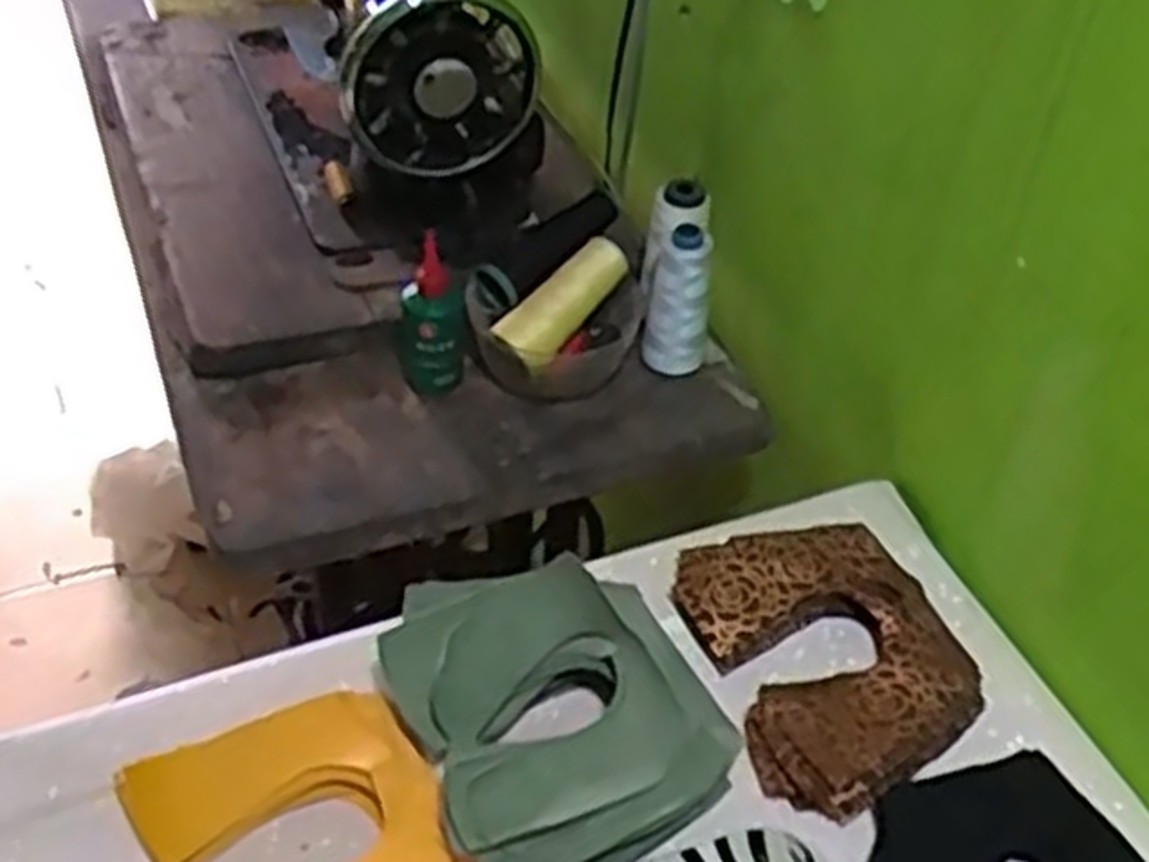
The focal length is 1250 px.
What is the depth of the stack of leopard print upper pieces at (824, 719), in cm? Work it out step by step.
Edges: (735, 535), (868, 809)
Physical span: about 17.5 cm
Span in the image = sqrt((868 - 735)^2 + (809 - 535)^2) = 305 px
Distance from the camera = focal length * physical span / span in the image = 1250 * 17.5 / 305 = 71.7 cm
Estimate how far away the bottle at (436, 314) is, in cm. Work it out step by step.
Edges: (431, 232), (431, 396)
Physical span: about 11.3 cm
Span in the image = 396 - 232 = 164 px
Distance from the camera = focal length * physical span / span in the image = 1250 * 11.3 / 164 = 86.1 cm
